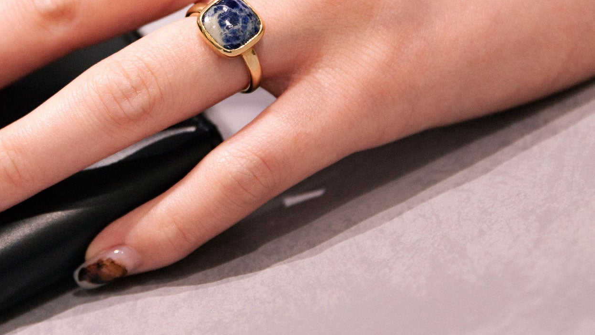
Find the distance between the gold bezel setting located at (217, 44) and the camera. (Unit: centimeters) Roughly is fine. Roughly 23cm.
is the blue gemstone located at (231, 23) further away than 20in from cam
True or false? False
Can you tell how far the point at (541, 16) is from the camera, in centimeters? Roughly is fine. The point at (541, 16) sits about 24cm away.
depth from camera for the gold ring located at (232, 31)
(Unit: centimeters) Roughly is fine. The gold ring located at (232, 31) sits about 23cm away.
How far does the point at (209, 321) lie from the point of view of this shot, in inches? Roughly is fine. It's 9in away.
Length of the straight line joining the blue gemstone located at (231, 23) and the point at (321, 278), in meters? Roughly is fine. Just about 0.05m.
